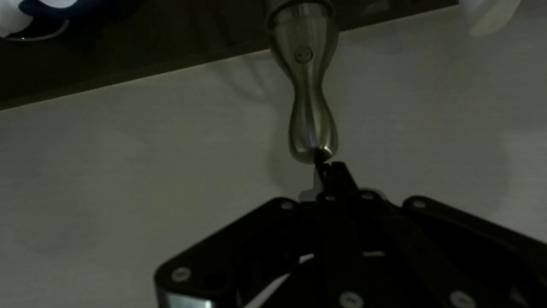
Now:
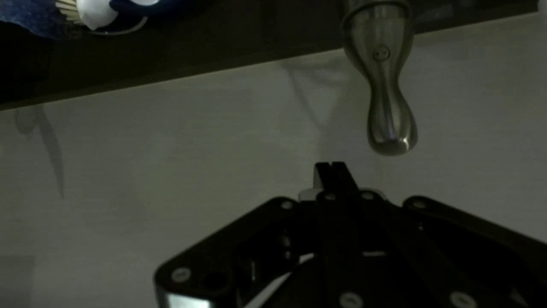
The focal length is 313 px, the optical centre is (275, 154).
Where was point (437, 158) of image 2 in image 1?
[379, 154]
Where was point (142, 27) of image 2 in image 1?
[65, 31]
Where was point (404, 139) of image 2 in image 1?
[325, 147]
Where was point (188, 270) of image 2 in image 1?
on the gripper
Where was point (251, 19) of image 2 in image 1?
[184, 19]
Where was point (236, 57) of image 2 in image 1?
[172, 60]
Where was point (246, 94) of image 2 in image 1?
[186, 98]
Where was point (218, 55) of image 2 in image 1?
[152, 58]
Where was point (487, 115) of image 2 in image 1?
[424, 108]
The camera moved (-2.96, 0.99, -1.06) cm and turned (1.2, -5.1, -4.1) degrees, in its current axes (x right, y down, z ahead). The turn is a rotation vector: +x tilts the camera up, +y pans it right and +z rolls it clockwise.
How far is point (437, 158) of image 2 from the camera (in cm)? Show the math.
Match in image 1: (379, 154)
Lens distortion: small
Corrected for the turn = (379, 154) rotated by (-1.2, 5.1, 4.1) degrees = (410, 169)
Shift in x = 410 − 437 = -27 px
Pixels from centre = 410 − 275 = 135 px
Depth = (focal length × move right − pixels from centre × move ahead) ÷ shift = (313 × (-2.96) − 135 × (-1.06)) ÷ (-27) = (-926.48 − (-143.1)) ÷ (-27) = -783.38 ÷ (-27) = 29.0 cm
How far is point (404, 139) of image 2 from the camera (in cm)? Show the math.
Match in image 1: (325, 147)
Lens distortion: small
Corrected for the turn = (325, 147) rotated by (-1.2, 5.1, 4.1) degrees = (354, 158)
Shift in x = 354 − 404 = -50 px
Pixels from centre = 354 − 275 = 79 px
Depth = (focal length × move right − pixels from centre × move ahead) ÷ shift = (313 × (-2.96) − 79 × (-1.06)) ÷ (-50) = (-926.48 − (-83.74)) ÷ (-50) = -842.74 ÷ (-50) = 16.9 cm
